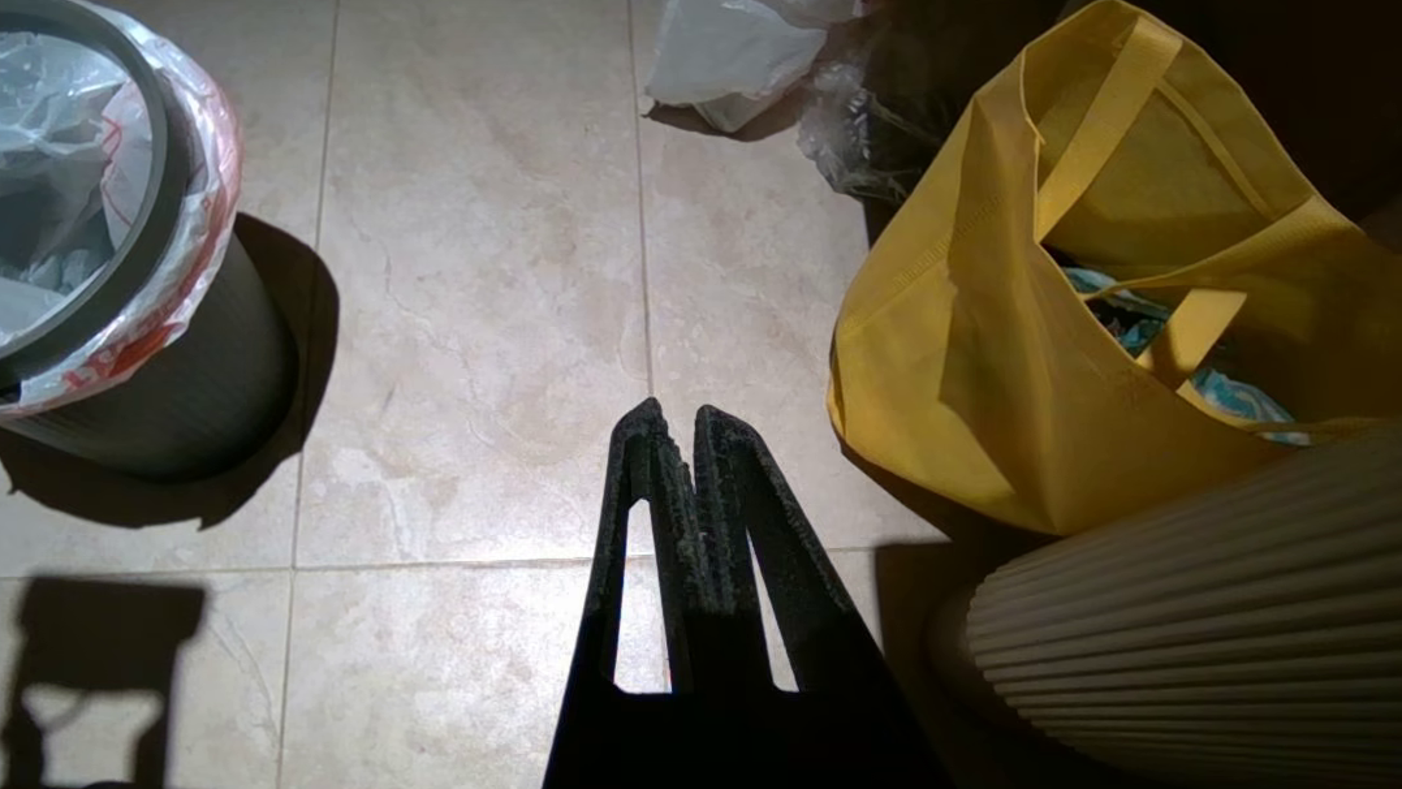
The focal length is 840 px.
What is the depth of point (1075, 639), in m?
0.486
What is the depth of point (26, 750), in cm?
64.8
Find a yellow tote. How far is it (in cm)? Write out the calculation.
Position in the image: (1116, 160)
Endpoints: (968, 506), (1291, 161)
Span in the image = sqrt((1291 - 968)**2 + (506 - 161)**2) = 473 px
True span ~ 28.6 cm
Distance = focal length * true span / span in the image = 840 * 28.6 / 473 = 50.8 cm
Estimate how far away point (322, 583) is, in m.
0.690
